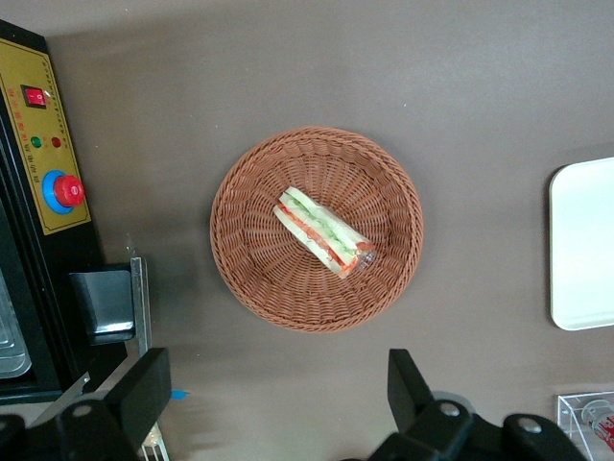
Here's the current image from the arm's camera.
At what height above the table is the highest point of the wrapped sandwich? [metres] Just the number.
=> 0.125
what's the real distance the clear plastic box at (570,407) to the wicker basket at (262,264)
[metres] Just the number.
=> 0.579
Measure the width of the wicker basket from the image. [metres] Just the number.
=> 0.292
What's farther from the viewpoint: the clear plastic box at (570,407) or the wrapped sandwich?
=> clear plastic box
